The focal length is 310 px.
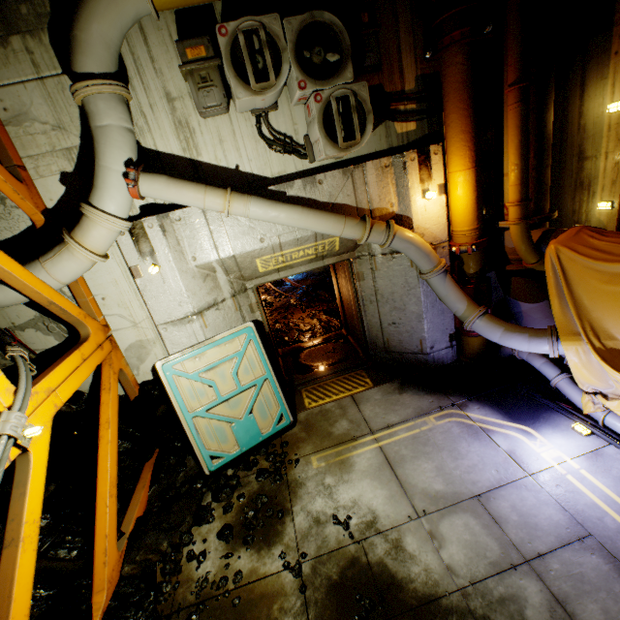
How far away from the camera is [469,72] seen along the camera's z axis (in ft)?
14.4

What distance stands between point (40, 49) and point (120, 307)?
138 inches

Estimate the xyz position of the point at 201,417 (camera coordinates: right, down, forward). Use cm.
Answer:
(-170, 169, 489)

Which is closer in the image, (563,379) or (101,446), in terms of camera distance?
(101,446)

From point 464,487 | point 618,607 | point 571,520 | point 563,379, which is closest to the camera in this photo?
point 618,607

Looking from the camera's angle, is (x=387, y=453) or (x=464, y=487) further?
(x=387, y=453)

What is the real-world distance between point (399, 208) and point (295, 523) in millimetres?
4925

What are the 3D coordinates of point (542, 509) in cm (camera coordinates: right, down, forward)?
(264, 225, 351)

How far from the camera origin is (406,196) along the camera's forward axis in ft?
16.7

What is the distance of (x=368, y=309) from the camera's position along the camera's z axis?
6281 mm

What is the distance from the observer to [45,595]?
3445 mm

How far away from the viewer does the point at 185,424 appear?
4812mm

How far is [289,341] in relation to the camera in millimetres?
8492

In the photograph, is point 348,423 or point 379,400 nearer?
point 348,423

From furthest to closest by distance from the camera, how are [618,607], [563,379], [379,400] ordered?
[379,400], [563,379], [618,607]

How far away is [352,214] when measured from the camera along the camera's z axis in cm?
510

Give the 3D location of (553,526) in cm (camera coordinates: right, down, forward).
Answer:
(262, 233, 333)

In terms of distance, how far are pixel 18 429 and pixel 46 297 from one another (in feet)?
5.88

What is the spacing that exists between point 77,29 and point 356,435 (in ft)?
21.1

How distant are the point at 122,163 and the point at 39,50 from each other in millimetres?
1776

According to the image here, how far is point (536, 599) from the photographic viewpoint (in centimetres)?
285

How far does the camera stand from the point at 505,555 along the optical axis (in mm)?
3203

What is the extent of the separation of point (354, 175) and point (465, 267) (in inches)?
100.0
